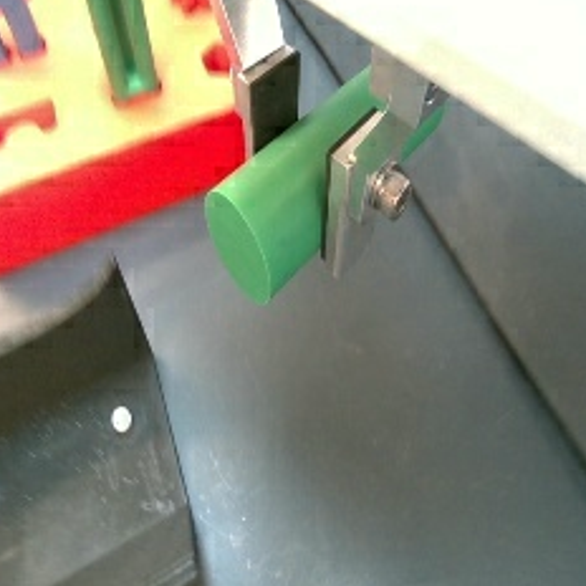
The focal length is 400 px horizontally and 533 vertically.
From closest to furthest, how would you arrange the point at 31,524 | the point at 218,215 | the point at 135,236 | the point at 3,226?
the point at 218,215, the point at 31,524, the point at 3,226, the point at 135,236

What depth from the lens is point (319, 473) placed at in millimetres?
218

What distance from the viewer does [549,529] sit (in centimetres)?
21.0

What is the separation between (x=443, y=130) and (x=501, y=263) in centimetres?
8.7

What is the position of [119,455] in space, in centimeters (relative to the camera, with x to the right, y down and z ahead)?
(-9.3, 6.6, 21.0)

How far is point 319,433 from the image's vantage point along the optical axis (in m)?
0.228

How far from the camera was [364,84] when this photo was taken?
0.472 feet

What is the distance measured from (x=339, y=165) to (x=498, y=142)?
0.206 metres

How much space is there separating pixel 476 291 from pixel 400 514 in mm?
126

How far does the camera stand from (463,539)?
0.677ft

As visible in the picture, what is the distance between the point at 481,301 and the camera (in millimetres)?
266

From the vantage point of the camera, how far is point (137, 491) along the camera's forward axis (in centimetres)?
20.3

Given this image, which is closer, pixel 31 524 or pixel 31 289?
pixel 31 524

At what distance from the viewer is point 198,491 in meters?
0.211

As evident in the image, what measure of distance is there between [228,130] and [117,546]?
206mm

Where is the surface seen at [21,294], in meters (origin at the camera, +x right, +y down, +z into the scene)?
(-0.181, 0.001, 0.258)

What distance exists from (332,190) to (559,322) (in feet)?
0.624

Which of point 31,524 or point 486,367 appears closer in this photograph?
point 31,524

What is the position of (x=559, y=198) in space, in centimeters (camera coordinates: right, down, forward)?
(16.1, -4.3, 23.7)

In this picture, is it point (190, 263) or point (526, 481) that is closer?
point (526, 481)

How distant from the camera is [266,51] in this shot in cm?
12.7

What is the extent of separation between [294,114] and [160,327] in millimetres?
155

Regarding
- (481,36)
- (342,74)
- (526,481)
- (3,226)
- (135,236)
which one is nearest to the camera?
(481,36)
